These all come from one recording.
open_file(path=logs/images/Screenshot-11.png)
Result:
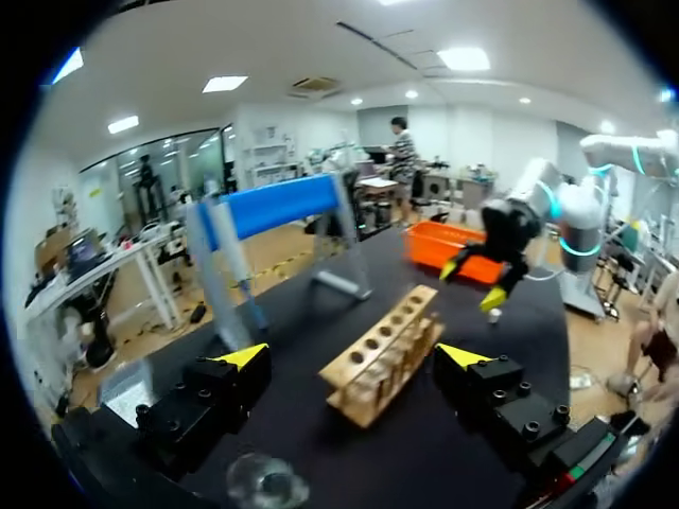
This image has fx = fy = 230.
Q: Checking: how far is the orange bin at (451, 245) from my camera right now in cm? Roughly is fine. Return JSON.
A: {"estimate_cm": 55}
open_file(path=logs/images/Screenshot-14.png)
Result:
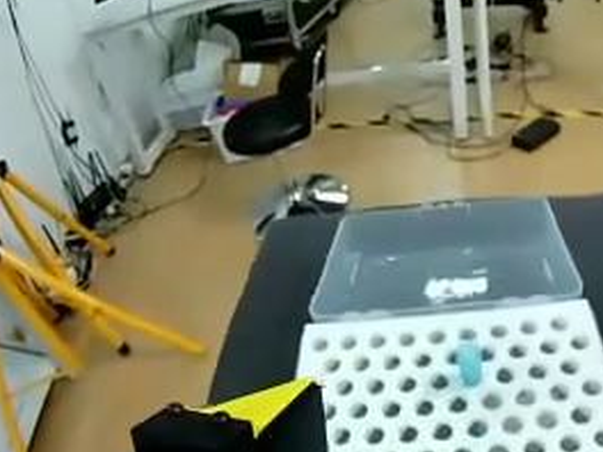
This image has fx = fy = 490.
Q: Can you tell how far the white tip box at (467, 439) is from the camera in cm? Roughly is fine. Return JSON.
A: {"estimate_cm": 16}
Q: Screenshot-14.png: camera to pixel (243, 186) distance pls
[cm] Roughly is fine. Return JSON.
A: {"estimate_cm": 198}
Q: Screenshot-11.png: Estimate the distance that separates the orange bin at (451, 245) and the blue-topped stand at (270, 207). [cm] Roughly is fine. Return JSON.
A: {"estimate_cm": 45}
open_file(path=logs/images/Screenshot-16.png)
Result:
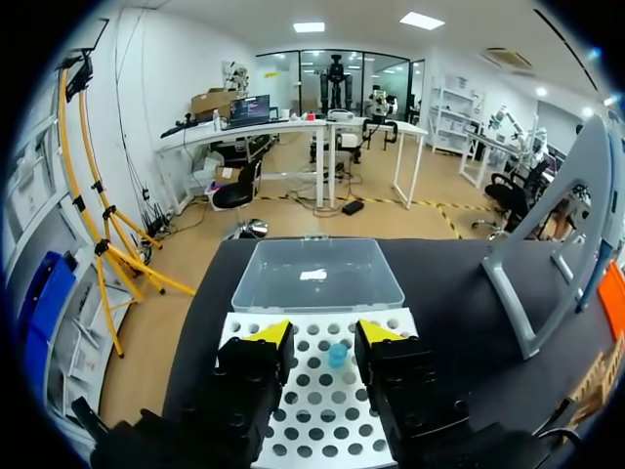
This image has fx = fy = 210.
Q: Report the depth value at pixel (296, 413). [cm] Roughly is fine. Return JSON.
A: {"estimate_cm": 8}
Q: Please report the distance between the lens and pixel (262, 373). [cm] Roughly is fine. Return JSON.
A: {"estimate_cm": 7}
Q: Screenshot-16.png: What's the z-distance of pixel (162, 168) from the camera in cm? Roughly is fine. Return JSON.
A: {"estimate_cm": 153}
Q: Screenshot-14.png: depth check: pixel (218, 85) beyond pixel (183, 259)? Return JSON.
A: {"estimate": true}
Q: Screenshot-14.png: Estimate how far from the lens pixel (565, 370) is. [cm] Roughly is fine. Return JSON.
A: {"estimate_cm": 17}
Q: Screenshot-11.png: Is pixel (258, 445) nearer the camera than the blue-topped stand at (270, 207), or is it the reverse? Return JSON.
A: {"estimate": "pixel (258, 445)"}
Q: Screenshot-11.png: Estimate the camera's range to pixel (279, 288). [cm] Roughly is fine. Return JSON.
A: {"estimate_cm": 54}
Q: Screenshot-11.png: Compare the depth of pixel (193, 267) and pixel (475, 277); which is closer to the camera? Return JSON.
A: {"estimate": "pixel (475, 277)"}
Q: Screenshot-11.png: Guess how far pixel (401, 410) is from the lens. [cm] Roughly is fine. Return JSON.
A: {"estimate_cm": 26}
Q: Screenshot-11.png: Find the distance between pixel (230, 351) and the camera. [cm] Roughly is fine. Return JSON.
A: {"estimate_cm": 35}
